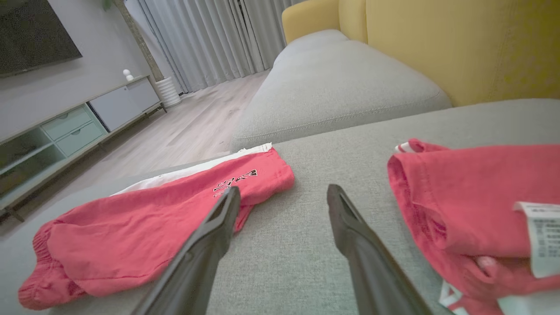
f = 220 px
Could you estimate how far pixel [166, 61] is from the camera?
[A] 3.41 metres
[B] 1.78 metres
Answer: A
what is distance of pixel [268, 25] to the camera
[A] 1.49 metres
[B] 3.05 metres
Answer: B
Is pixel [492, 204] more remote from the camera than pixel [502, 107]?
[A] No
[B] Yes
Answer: A
